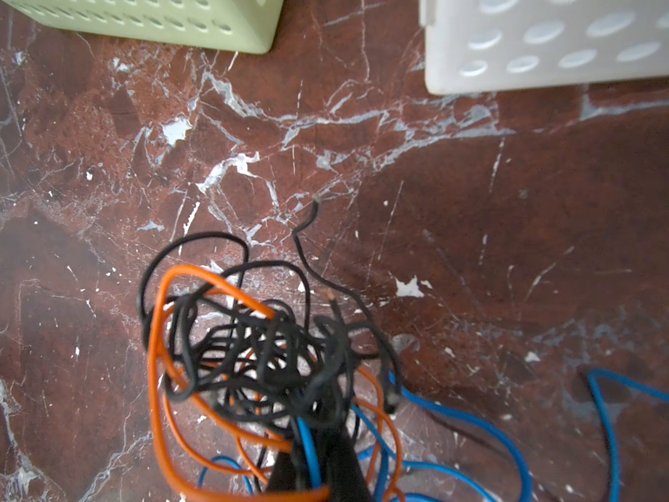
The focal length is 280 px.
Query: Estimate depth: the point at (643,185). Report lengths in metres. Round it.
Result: 0.11
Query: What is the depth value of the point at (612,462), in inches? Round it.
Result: 4
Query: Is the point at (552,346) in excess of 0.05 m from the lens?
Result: Yes.
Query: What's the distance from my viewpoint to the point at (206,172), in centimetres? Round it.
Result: 16
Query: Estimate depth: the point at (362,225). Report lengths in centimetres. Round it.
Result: 14
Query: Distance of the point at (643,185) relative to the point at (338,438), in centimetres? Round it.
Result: 13
